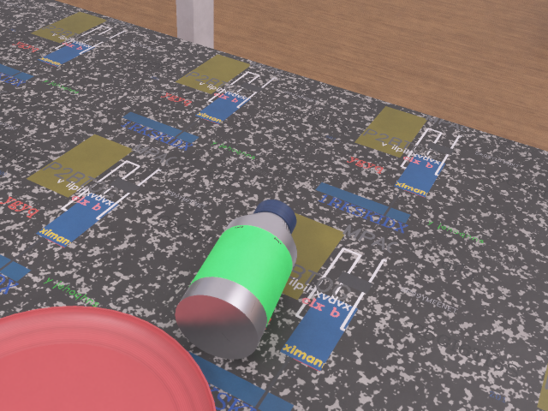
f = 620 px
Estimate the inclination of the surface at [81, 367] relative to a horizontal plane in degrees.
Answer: 0°
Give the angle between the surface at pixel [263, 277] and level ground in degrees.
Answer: 42°
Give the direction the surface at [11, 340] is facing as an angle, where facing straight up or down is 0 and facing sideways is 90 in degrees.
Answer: 22°
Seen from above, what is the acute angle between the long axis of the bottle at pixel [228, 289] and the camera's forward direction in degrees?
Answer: 16°
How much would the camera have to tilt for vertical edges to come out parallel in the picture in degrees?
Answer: 39°
